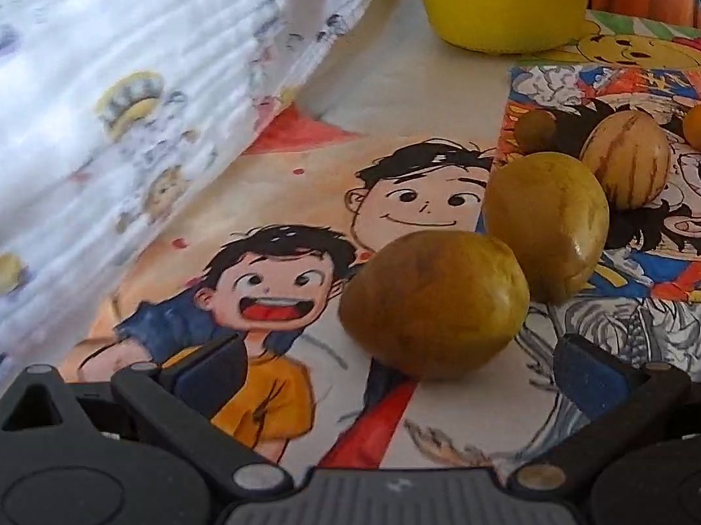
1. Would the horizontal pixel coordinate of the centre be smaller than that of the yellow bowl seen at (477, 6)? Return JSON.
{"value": "yes"}
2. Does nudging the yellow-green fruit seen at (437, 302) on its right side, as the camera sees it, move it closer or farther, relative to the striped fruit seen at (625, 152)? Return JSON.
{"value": "farther"}
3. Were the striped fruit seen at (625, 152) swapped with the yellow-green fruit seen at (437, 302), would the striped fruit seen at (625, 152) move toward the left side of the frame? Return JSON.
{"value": "yes"}
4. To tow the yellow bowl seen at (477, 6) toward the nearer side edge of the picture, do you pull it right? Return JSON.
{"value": "yes"}
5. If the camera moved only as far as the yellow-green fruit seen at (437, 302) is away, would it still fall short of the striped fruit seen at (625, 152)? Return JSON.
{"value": "yes"}
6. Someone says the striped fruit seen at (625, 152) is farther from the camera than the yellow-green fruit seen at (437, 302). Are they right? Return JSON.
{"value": "yes"}
